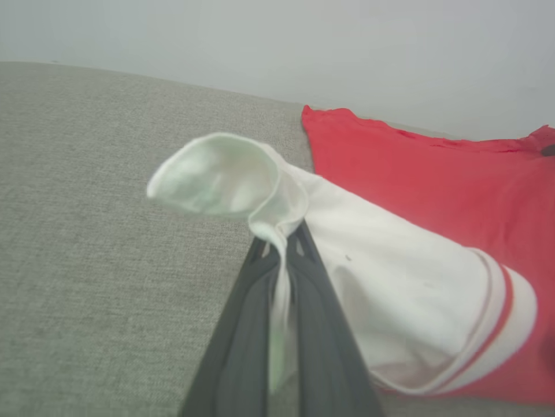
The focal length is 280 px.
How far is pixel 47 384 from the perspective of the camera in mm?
115

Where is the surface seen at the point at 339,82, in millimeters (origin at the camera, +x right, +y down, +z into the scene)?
(116, -239, 520)

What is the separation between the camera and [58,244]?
0.511ft

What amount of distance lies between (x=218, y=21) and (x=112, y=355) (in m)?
0.498

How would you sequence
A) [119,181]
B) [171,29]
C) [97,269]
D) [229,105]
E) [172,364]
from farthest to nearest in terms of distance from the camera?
[171,29], [229,105], [119,181], [97,269], [172,364]

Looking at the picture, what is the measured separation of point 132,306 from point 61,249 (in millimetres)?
54

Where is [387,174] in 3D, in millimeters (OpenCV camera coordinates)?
(108, -33, 270)

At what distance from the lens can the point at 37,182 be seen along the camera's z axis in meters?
0.183

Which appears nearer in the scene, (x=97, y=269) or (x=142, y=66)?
(x=97, y=269)

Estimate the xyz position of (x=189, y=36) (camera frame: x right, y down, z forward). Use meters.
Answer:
(-0.148, -0.290, 0.469)

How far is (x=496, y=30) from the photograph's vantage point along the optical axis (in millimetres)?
457

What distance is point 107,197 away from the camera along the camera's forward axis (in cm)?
18.4

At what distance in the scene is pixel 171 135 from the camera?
0.809ft

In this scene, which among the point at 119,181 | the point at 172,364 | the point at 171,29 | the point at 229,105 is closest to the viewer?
the point at 172,364

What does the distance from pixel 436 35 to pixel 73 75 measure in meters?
0.557

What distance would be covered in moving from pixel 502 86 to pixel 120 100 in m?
0.670

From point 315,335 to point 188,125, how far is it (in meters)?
0.246

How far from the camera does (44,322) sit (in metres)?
0.129

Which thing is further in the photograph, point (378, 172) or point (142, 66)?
point (142, 66)

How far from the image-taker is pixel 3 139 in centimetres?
20.9

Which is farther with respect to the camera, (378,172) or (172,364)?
(378,172)

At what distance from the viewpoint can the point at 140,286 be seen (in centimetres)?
14.7

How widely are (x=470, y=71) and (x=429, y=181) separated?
1.308 ft
